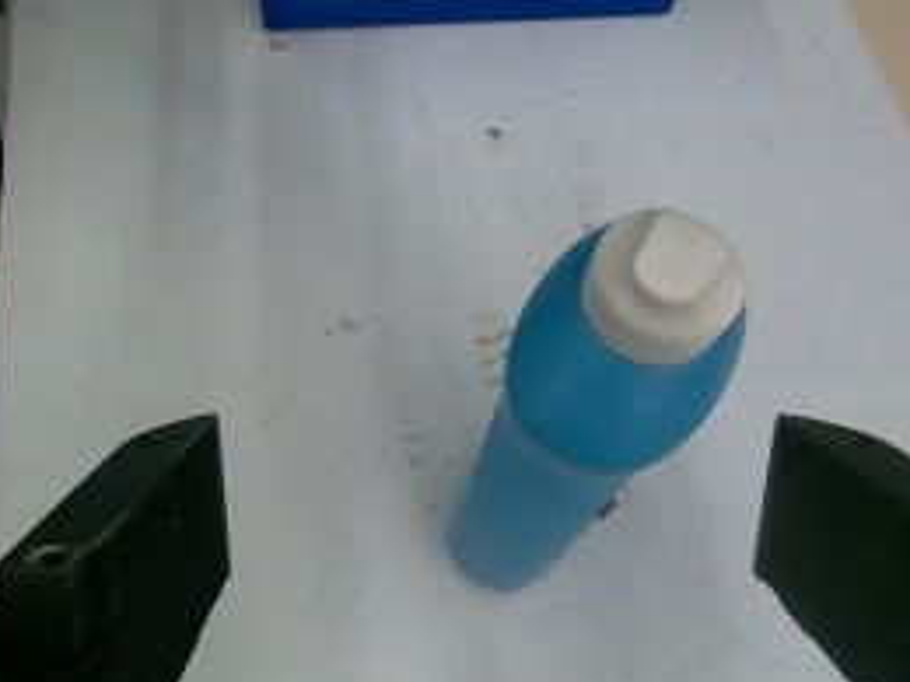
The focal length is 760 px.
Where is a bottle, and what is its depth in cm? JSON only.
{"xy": [628, 341], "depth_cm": 16.1}
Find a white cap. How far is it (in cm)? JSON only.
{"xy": [666, 281], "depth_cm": 15.0}
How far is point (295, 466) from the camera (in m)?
0.334
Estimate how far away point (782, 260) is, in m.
0.396
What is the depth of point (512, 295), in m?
0.376
